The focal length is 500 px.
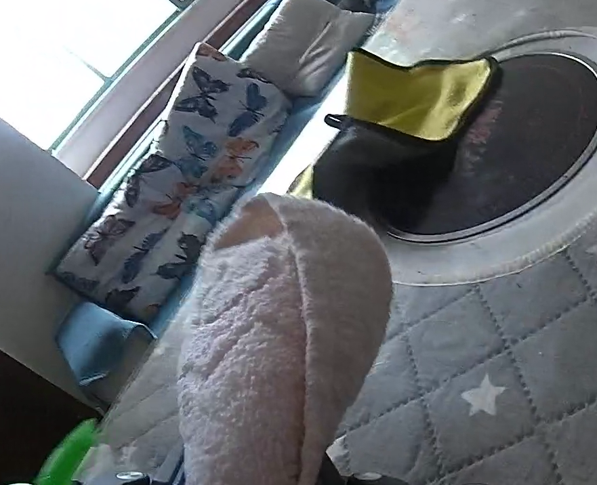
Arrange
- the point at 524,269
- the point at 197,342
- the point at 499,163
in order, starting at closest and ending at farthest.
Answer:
the point at 197,342 → the point at 524,269 → the point at 499,163

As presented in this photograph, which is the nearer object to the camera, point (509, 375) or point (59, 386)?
point (509, 375)

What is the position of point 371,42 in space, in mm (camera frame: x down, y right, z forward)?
(-330, 123, 777)

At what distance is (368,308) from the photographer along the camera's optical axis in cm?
12.9

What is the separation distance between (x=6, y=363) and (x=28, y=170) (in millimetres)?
781

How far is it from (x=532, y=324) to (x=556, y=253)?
48mm

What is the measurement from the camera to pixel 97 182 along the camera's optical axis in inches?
84.43

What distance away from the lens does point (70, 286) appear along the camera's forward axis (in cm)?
173.5

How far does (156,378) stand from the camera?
51.9 centimetres

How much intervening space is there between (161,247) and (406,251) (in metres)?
1.459

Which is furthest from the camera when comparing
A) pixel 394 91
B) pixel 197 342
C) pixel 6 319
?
pixel 6 319

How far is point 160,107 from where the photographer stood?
231.9 centimetres

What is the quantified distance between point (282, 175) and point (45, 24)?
102.66 inches

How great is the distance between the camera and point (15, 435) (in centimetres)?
186.4

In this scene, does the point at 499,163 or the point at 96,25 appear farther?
the point at 96,25

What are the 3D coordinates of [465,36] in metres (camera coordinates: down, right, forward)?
(-0.250, 0.199, 0.543)

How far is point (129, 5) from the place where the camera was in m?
2.731

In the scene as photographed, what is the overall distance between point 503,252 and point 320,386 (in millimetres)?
223

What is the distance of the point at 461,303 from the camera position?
0.952 feet

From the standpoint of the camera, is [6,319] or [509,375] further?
[6,319]

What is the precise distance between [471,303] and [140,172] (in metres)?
1.717

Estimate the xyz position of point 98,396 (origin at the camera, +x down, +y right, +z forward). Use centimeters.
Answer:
(37.9, -50.3, 115.4)

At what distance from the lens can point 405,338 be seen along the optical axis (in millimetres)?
303
